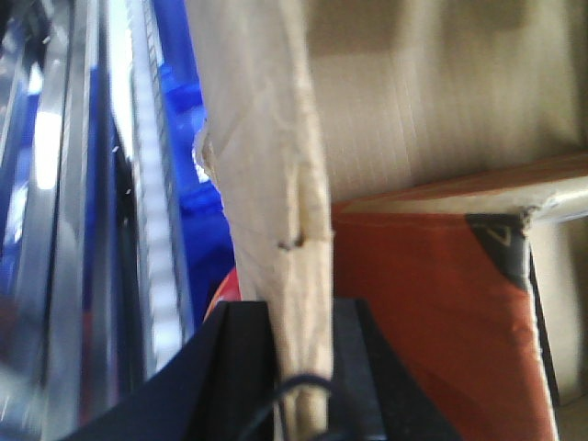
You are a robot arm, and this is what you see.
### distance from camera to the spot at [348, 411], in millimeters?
The spot at [348, 411] sits about 71mm away.

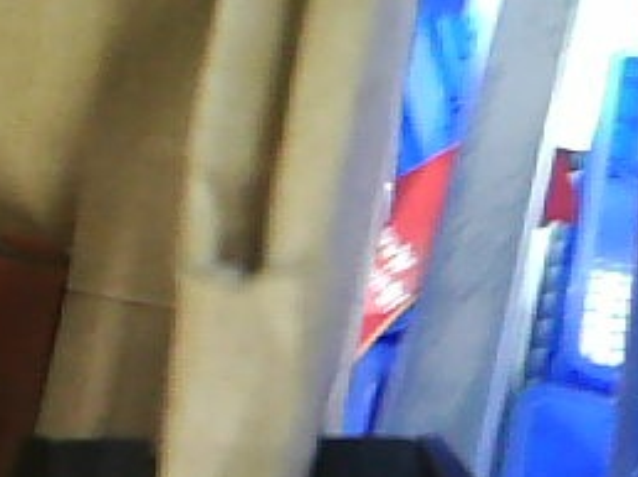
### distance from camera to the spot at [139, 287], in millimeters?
The spot at [139, 287] sits about 269mm away.

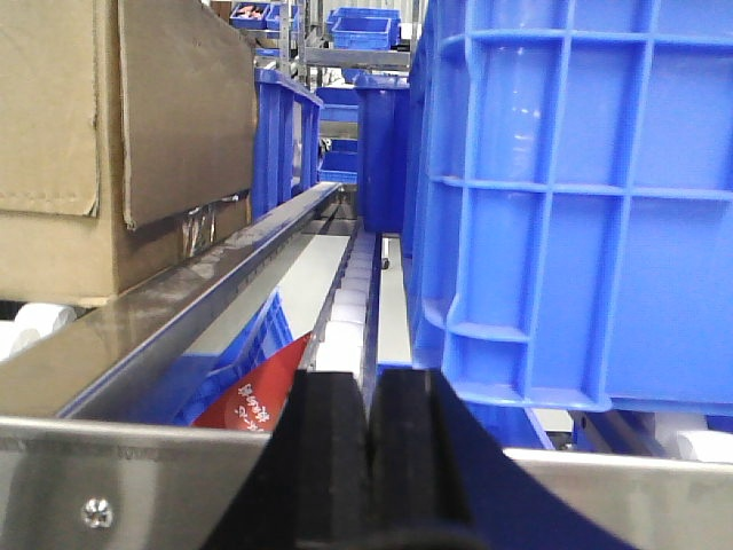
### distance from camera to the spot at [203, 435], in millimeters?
The spot at [203, 435] sits about 154mm away.

